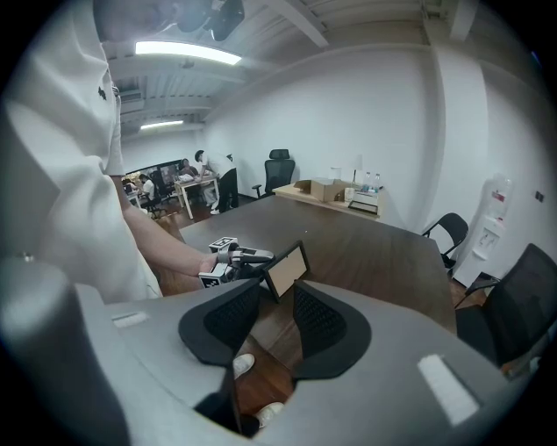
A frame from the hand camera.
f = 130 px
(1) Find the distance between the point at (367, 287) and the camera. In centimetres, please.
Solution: Somewhere near 31.2 cm.
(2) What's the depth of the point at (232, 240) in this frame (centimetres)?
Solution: Close to 35.7 cm.
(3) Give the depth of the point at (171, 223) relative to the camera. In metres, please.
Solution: Its depth is about 2.022 m.
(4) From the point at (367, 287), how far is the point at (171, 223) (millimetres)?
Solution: Estimated: 2767 mm.
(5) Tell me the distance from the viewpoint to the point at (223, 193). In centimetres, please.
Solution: Looks like 214.0 cm.
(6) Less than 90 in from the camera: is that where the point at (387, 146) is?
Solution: yes
